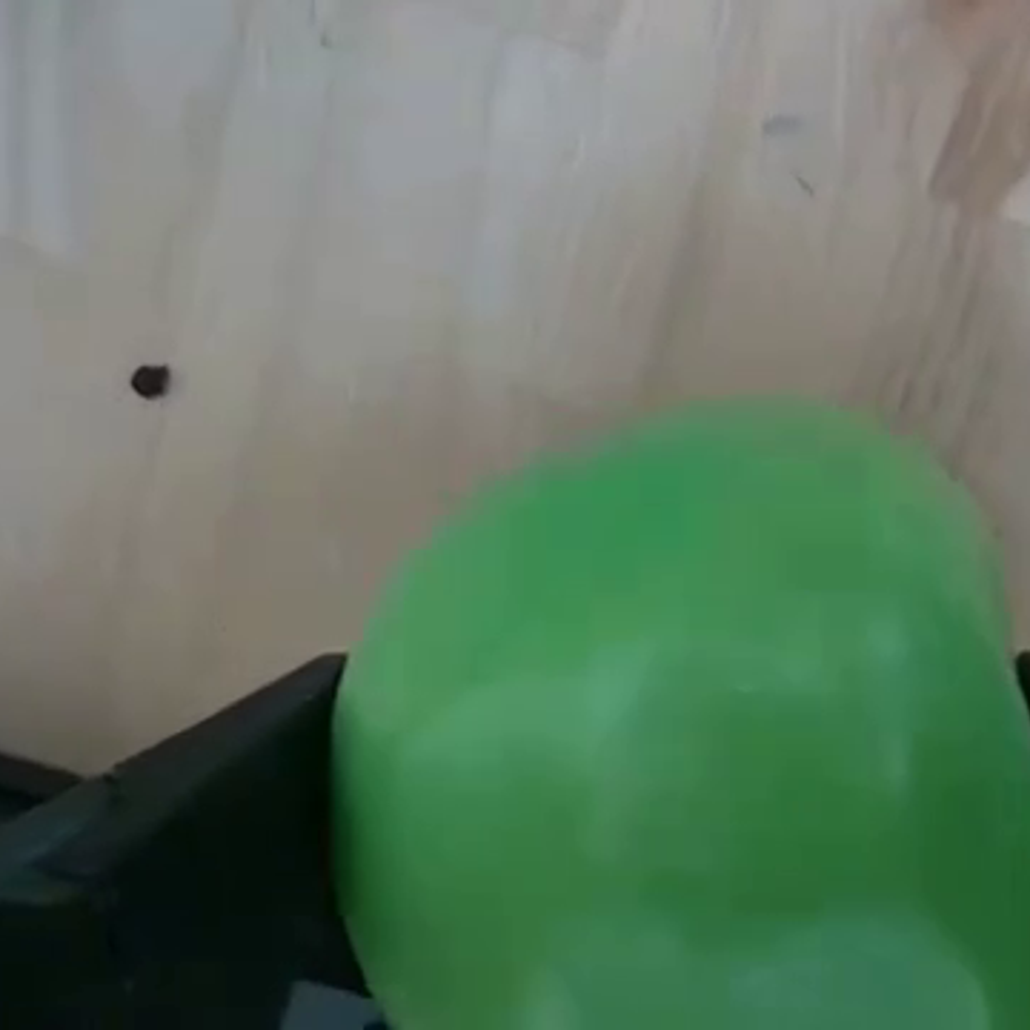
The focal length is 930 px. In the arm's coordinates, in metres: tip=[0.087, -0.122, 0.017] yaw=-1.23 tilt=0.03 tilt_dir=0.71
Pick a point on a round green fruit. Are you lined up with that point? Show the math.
Round green fruit: at (696, 728)
Spot straight below the gripper: (685, 686)
Gap right in the picture ≈ -0.001 m
Gap up in the picture ≈ 0.017 m (measured in the arm's xy plane; from this camera angle, the point appears below the landing spot)
Picture right, in the arm's axes = (cos(yaw), sin(yaw)) = (cos(-1.23), sin(-1.23)) = (0.334, -0.942)
Picture up, in the arm's axes = (-sin(yaw), cos(yaw)) = (0.942, 0.334)
Move = gap right × picture right + gap up × picture up = -0.001 × (0.334, -0.942) + 0.017 × (0.942, 0.334) = (0.016, 0.007) m
Target = tip + move = (0.087, -0.122) + (0.016, 0.007) = (0.103, -0.115) m
Distance to move = √(0.016² + 0.007²) = 0.017 m
Lined up (within 0.02 m)? 0.017 < 0.02, so yes
